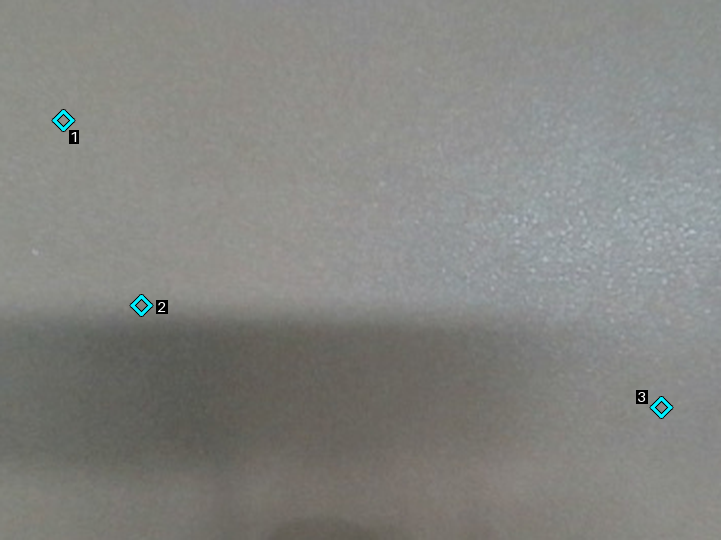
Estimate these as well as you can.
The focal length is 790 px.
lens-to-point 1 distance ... 6.5 inches
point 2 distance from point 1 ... 1.6 inches
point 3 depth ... 5.9 inches
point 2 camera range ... 6.4 inches
